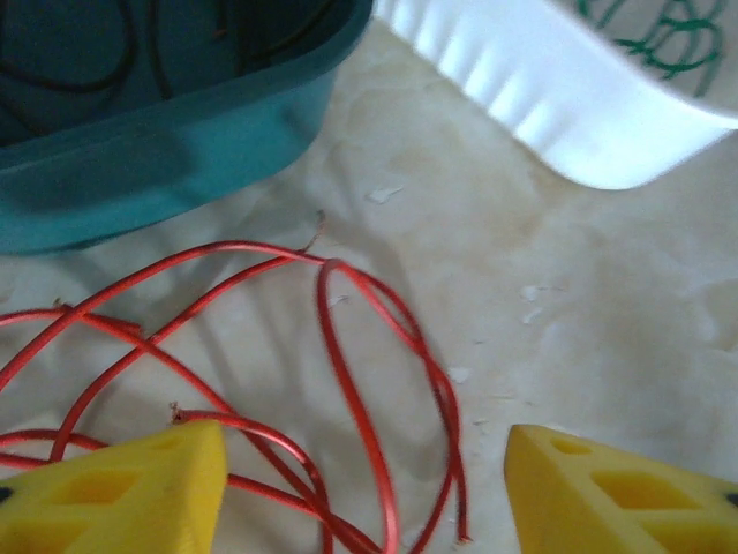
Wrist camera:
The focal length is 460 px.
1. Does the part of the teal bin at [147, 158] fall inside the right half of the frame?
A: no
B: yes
A
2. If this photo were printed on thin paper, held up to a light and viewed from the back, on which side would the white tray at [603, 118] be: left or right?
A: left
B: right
A
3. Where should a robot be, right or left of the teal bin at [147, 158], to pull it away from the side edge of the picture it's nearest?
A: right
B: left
A
